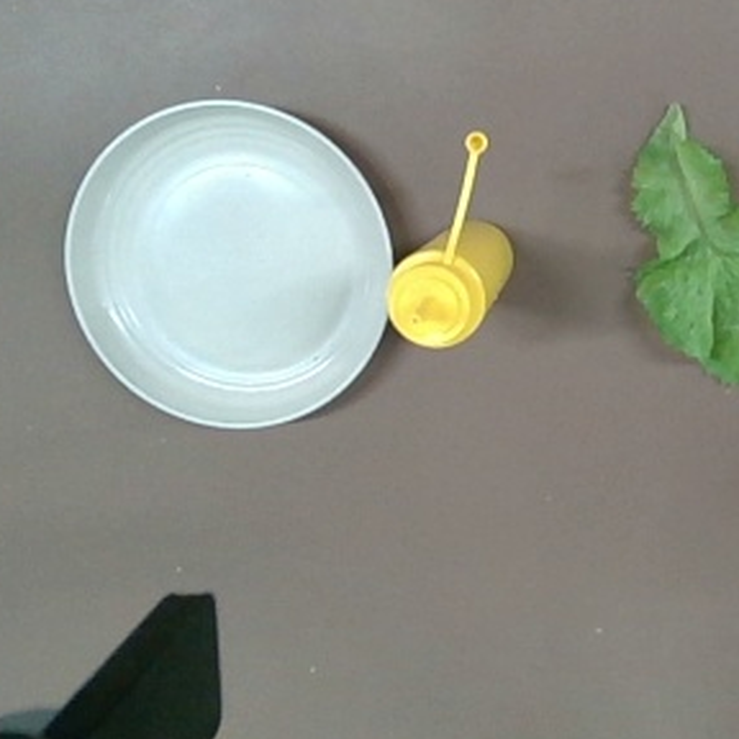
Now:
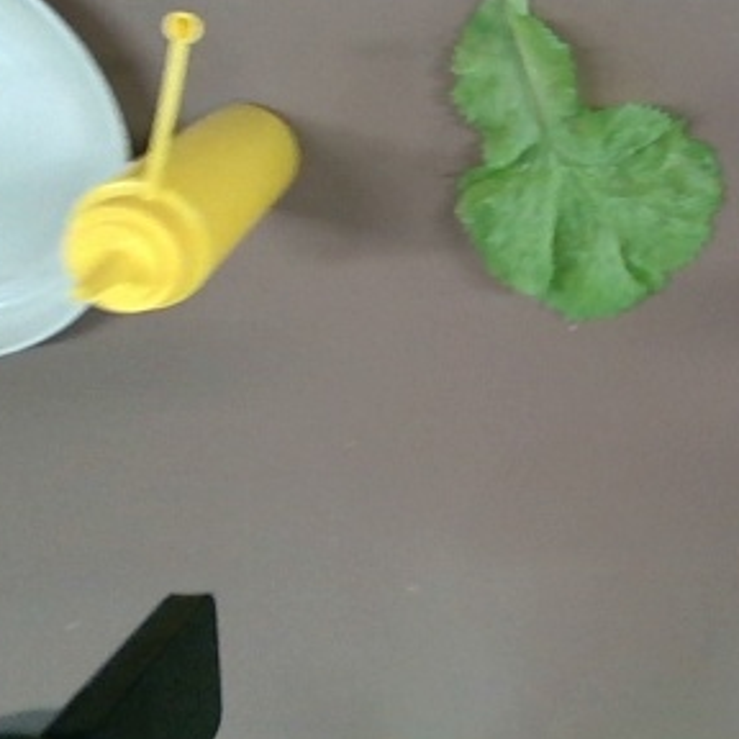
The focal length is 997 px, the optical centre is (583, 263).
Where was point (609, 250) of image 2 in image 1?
out of view
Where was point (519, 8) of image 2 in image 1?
[681, 137]
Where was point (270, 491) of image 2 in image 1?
[482, 541]
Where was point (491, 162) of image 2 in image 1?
[662, 256]
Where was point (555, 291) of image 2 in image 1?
[714, 359]
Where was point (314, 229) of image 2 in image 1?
[522, 316]
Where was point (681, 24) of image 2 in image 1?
out of view
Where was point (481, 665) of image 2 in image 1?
[657, 705]
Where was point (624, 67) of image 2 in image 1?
out of view
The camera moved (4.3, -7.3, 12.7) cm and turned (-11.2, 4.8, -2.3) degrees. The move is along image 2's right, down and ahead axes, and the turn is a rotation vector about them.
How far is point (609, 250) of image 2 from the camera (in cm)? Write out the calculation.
Same point in image 1: out of view, so can't triangulate
Depth ~ 48.1 cm
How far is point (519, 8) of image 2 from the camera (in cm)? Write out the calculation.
Same point in image 1: (681, 137)
Lens distortion: small
With the camera's turn undone = (681, 137) rotated by (11.2, -4.8, 2.3) degrees = (609, -65)
Shift in x = 609 - 519 = 90 px
Pixels from centre = 609 - 583 = 26 px
Depth = (focal length * move right - pixels from centre * move ahead) / shift = (997 * 4.3 - 26 * 12.7) / 90 = (4287.1 - 330.2) / 90 = 3956.9 / 90 = 44.0 cm
